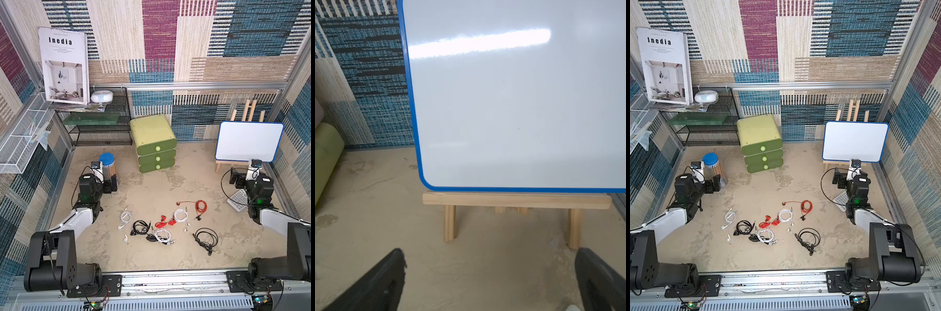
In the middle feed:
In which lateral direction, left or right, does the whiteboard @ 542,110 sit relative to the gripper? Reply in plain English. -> For the whiteboard @ 542,110, it's right.
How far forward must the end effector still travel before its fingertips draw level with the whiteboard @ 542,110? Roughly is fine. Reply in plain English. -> It's 137 millimetres.
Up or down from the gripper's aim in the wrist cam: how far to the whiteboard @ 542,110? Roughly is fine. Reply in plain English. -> That's 43 millimetres up, gripper frame.
